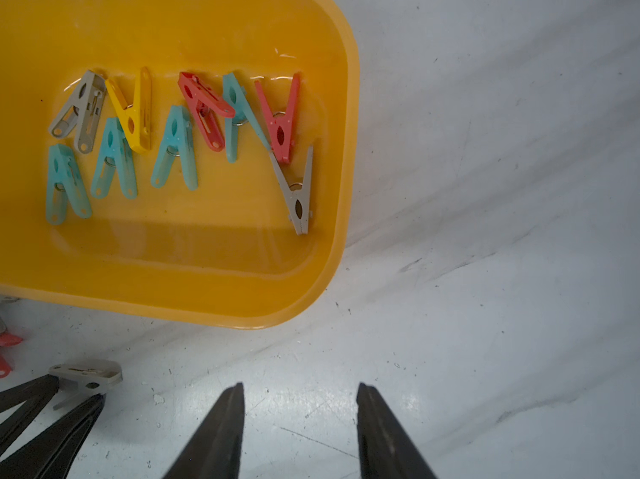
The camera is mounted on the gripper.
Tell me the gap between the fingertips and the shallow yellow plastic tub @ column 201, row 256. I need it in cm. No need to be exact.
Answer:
14 centimetres
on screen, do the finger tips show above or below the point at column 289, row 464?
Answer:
above
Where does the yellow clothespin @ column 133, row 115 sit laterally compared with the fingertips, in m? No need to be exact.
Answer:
0.12 metres to the left
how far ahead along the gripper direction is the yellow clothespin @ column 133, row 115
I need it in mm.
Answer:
146 millimetres
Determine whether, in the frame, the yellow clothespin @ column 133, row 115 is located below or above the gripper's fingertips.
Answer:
above
